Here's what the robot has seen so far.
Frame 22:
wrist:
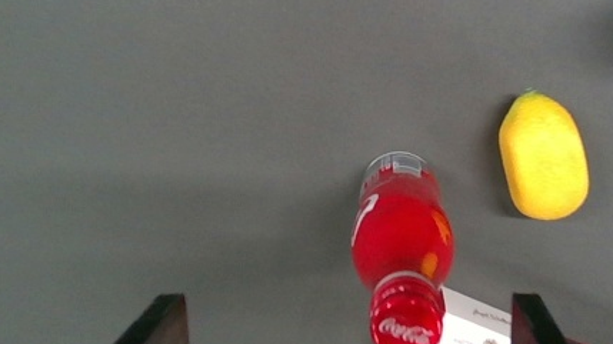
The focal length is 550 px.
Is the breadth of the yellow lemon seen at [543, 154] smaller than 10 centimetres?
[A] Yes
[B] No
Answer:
A
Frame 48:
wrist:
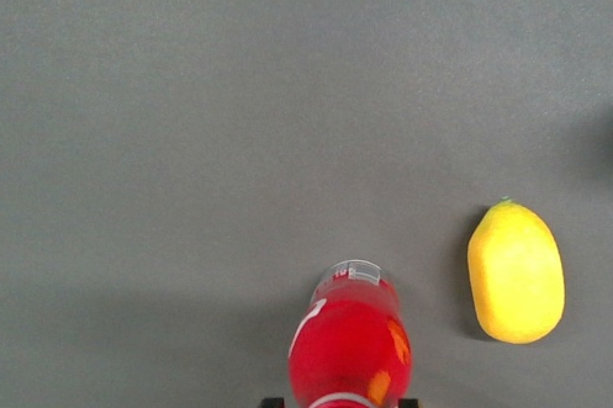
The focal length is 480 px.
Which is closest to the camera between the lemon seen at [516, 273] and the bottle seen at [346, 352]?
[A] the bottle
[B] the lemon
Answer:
A
